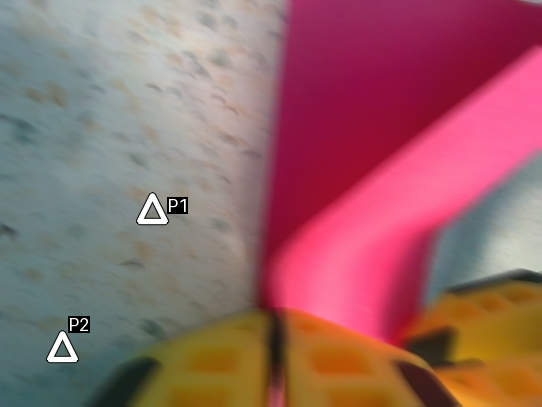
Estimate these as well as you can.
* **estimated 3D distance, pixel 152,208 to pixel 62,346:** 30 mm
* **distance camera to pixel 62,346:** 60 mm
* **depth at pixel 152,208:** 65 mm
